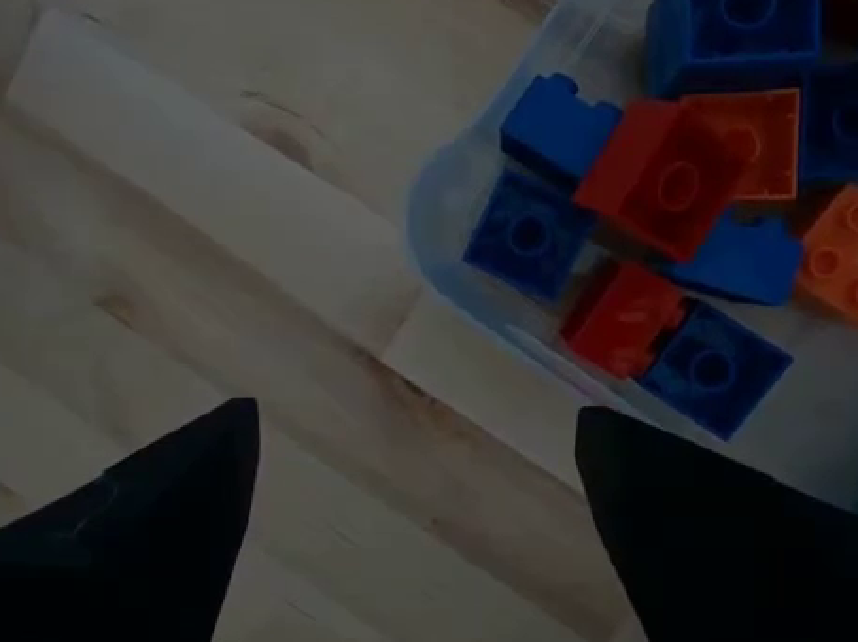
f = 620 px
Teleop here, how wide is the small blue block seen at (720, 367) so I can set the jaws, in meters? 0.033 metres
